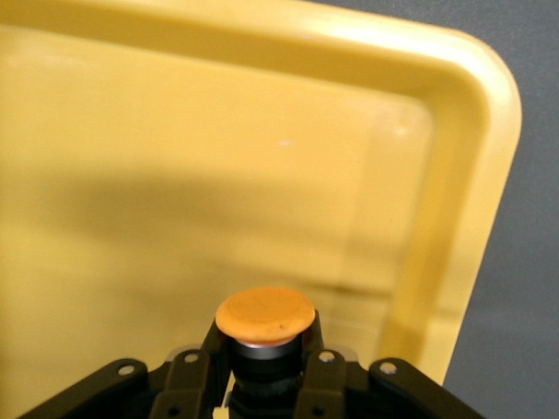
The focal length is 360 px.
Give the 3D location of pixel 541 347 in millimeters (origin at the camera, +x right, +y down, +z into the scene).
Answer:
(144, 76, 193)

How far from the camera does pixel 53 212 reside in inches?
7.20

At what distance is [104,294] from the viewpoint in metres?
0.192

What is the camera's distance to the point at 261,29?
0.460 feet

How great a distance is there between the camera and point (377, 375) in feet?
0.347

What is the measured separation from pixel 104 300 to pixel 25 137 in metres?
0.092

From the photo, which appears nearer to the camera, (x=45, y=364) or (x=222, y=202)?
(x=222, y=202)

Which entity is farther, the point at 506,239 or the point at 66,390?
the point at 506,239

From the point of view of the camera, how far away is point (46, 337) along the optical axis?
19.9cm

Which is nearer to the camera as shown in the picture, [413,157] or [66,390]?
[66,390]

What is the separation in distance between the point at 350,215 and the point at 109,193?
0.400ft

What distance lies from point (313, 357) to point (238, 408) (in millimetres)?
35

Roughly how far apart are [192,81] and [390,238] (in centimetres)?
12.3

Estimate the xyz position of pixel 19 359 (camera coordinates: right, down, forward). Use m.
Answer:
(-0.148, 0.086, 0.203)

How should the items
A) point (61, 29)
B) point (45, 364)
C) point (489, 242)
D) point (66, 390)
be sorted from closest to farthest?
point (66, 390) < point (61, 29) < point (489, 242) < point (45, 364)

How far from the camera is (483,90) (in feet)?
0.451

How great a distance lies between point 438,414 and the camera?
0.088 m

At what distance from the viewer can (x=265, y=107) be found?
16.8cm

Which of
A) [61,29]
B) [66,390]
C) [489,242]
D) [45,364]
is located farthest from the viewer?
[45,364]

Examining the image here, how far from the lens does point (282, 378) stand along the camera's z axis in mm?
124

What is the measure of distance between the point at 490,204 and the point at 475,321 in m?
0.079

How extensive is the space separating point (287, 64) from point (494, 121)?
0.089m

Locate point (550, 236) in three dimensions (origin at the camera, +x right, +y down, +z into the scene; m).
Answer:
(0.138, 0.014, 0.179)
